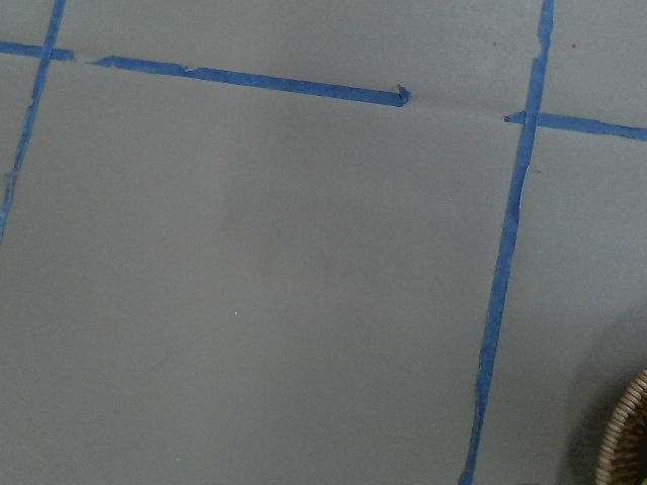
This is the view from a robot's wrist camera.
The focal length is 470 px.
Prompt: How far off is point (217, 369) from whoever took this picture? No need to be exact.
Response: It's 35cm away.

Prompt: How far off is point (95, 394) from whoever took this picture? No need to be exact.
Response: It's 36cm away.

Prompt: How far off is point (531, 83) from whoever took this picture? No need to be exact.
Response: It's 34cm away.

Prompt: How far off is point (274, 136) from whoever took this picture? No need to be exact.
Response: It's 36cm away.

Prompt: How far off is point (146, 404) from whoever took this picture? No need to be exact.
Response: It's 35cm away.

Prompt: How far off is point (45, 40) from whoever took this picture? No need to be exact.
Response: It's 40cm away.

